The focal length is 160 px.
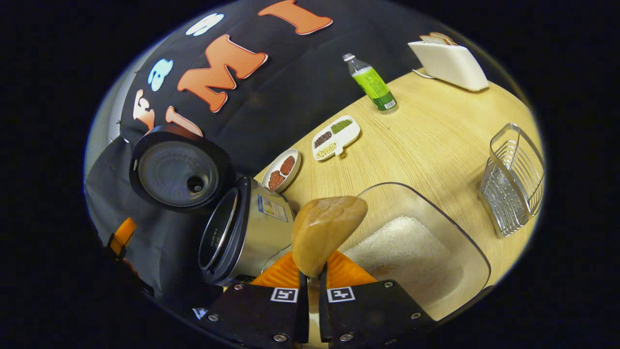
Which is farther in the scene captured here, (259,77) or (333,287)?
(259,77)

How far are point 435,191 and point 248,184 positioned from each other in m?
0.297

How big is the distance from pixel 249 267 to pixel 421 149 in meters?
0.348

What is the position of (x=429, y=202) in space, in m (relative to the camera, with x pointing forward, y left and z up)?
(0.168, -0.166, -0.039)

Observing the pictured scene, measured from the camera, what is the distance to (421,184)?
0.197 meters

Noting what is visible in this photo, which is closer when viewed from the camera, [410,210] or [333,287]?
[333,287]

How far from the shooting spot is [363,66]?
0.247 m

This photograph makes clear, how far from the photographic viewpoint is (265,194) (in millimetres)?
261

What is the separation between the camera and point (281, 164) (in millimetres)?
587

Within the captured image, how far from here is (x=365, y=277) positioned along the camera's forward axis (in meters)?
0.080

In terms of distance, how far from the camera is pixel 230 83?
433 millimetres

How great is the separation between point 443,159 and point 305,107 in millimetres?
520

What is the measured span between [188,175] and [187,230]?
265 mm

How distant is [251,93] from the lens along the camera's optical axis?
0.486 m

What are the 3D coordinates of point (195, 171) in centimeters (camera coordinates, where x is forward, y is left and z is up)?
(24.7, 23.2, 1.5)

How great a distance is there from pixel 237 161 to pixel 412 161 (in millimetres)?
772

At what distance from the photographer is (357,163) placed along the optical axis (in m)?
0.327

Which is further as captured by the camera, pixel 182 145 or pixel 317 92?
pixel 317 92

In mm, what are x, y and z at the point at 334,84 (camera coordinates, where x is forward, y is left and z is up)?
(472, -88, 395)

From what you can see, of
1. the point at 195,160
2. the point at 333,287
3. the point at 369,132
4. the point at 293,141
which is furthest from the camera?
the point at 293,141

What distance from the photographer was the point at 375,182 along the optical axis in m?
0.265

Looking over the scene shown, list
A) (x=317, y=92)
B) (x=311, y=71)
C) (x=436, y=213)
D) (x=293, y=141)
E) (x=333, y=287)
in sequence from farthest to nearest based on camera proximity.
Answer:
(x=293, y=141) > (x=317, y=92) > (x=311, y=71) > (x=436, y=213) > (x=333, y=287)

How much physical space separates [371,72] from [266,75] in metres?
0.384
